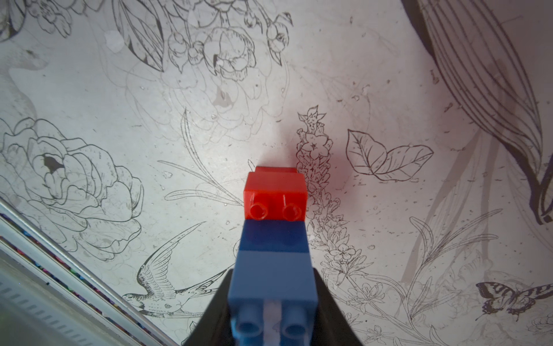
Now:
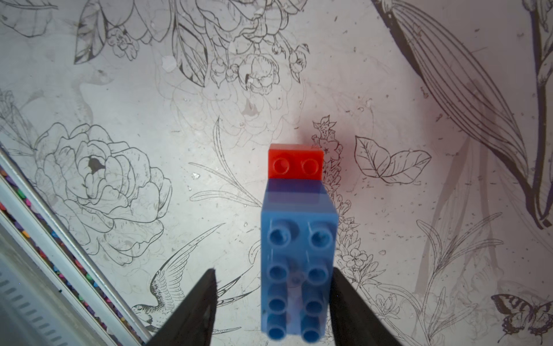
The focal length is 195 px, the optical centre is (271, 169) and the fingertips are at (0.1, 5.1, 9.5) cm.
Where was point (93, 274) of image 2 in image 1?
[77, 269]
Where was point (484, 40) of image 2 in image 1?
[519, 7]
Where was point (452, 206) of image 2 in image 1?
[450, 203]
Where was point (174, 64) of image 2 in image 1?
[121, 42]
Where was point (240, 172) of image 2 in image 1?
[217, 170]
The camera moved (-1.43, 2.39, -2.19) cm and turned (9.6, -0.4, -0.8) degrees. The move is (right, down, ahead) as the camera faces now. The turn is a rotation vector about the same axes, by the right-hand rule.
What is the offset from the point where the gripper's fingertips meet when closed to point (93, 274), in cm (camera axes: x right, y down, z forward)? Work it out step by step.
In image 1: (77, 269)
Lens distortion: small
With the camera's turn undone = (77, 269) rotated by (-9.6, 0.4, 0.8) degrees = (57, 310)
Shift in x = 57 − 93 = -36 px
Pixels from centre = 57 − 271 = -214 px
Depth = (focal length × move right − pixels from centre × move ahead) / shift = (195 × (-1.43) − (-214) × (-2.19)) / (-36) = (-278.85 − 468.66) / (-36) = -747.51 / (-36) = 20.8 cm
Right of the camera ≈ -19.1 cm
Down from the camera ≈ 10.5 cm
Offset = (right, down, depth) − fingertips = (-19.1, 10.5, 20.8) − (0.1, 5.1, 9.5) = (-19.2, 5.4, 11.3) cm
Between the fingers? no
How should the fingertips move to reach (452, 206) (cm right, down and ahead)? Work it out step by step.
In image 1: (450, 203)
Lens distortion: small
With the camera's turn undone = (450, 203) rotated by (-9.6, 0.4, 0.8) degrees = (460, 241)
Shift in y = 241 − 206 = 35 px
Pixels from centre = 241 − 169 = 72 px
Depth = (focal length × move down − pixels from centre × move ahead) / shift = (195 × 2.39 − 72 × (-2.19)) / 35 = (466.05 − (-157.68)) / 35 = 623.73 / 35 = 17.8 cm
Right of the camera ≈ 16.5 cm
Down from the camera ≈ 3.2 cm
Offset = (right, down, depth) − fingertips = (16.5, 3.2, 17.8) − (0.1, 5.1, 9.5) = (16.4, -1.9, 8.3) cm
Between the fingers? no
